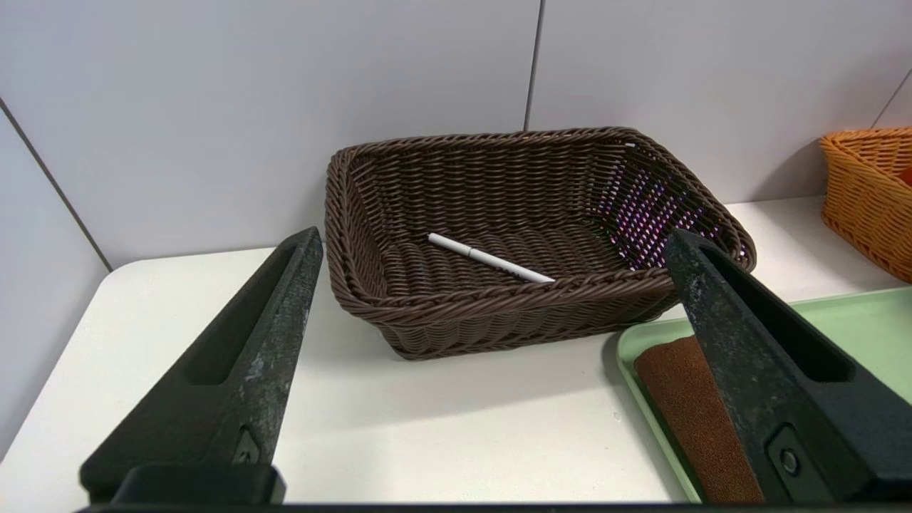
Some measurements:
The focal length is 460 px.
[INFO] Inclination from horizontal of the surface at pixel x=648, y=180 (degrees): 80
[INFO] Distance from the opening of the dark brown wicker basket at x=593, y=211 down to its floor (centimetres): 10
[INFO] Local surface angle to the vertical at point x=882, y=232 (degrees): 18
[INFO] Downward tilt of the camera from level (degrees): 41
